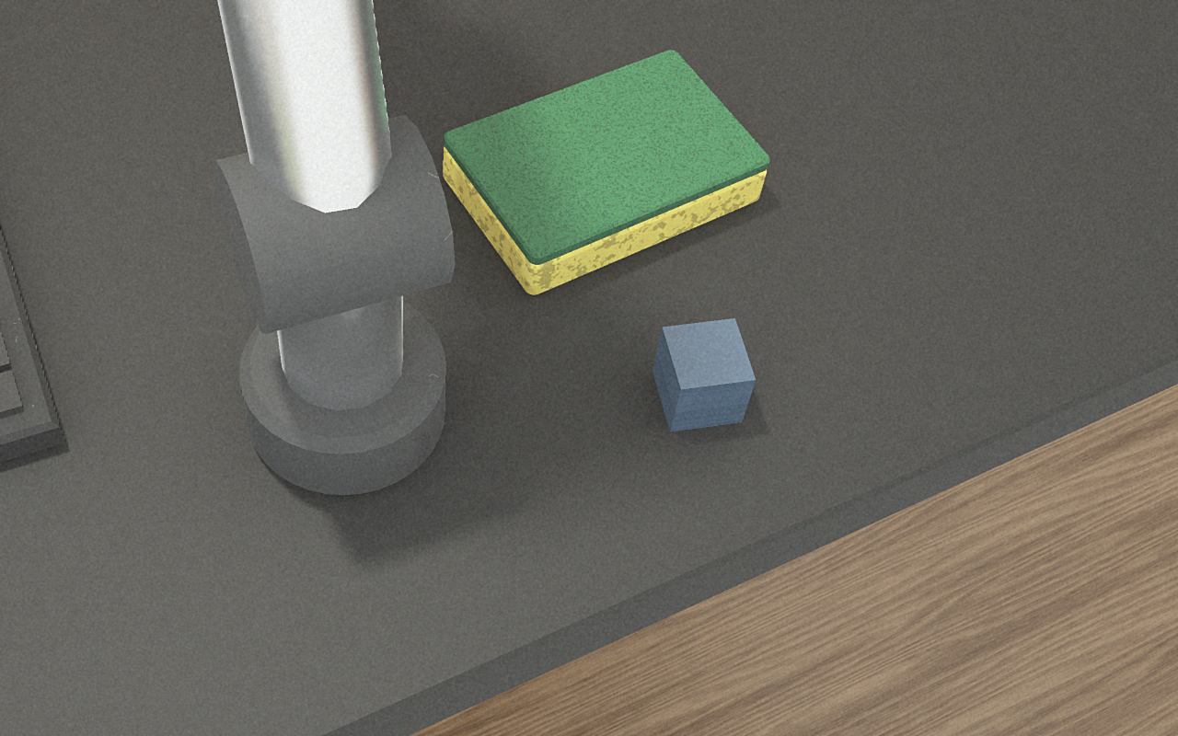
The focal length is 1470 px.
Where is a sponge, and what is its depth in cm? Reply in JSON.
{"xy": [602, 169], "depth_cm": 57.8}
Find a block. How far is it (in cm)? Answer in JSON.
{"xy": [703, 374], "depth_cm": 52.2}
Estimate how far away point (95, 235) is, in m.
0.567
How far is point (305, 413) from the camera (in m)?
0.489
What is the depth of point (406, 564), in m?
0.499
